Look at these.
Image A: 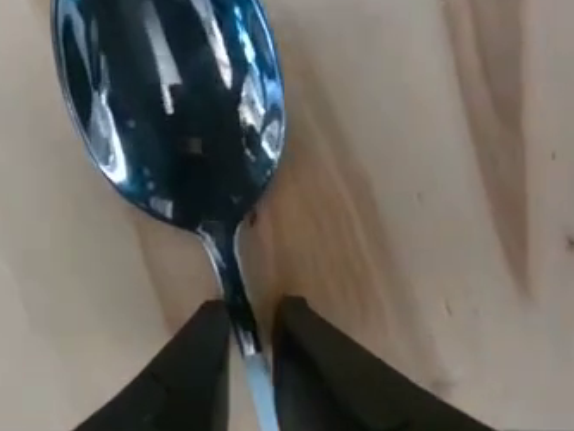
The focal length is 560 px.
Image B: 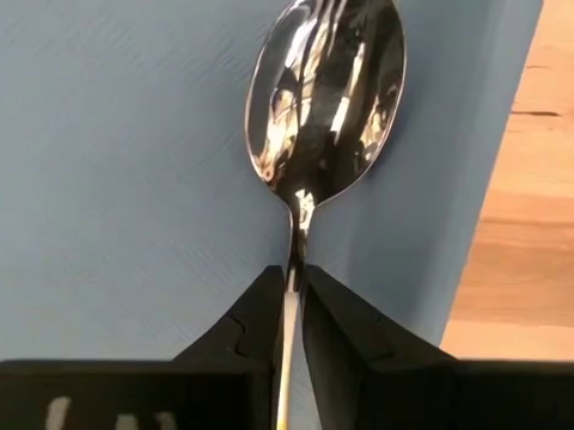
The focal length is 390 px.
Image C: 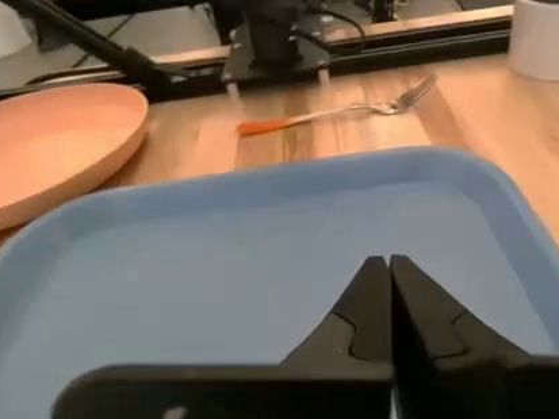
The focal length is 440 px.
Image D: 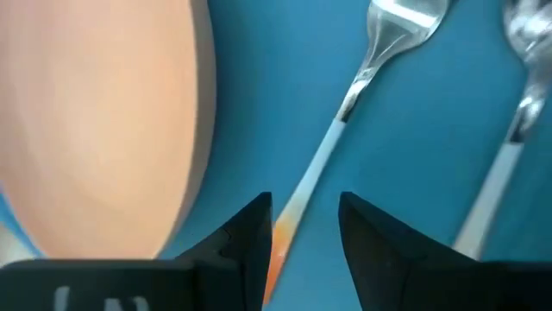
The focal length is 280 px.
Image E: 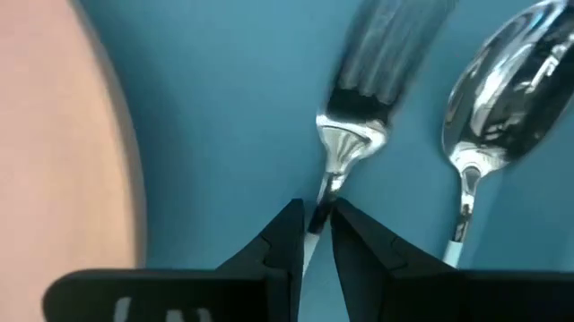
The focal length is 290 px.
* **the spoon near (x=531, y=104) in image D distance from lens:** 9.0 cm
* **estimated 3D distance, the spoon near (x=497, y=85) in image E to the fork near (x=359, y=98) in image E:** 4.1 cm
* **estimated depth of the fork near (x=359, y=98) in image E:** 9.4 cm
